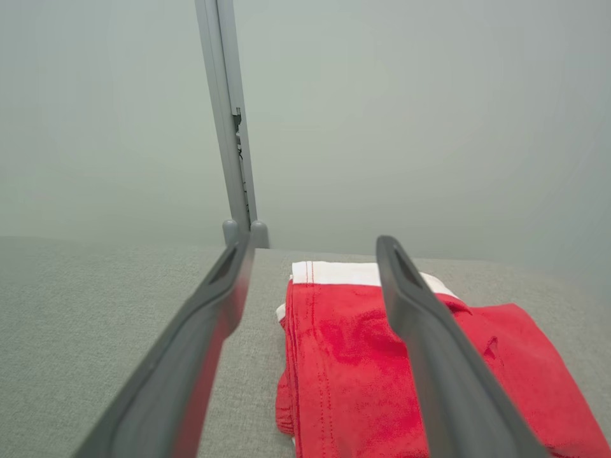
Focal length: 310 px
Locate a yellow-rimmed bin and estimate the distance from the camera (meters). no yellow-rimmed bin in view
Where in the image do you see the wall post, and how far from the camera (in meters)? column 228, row 127, 0.653 meters
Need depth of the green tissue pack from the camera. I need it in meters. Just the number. not in this picture
Tell me how much more distant point column 149, row 22 is than the red garment at column 347, row 356. I need it in meters. Just the number. 0.362
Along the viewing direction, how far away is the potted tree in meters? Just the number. not in this picture
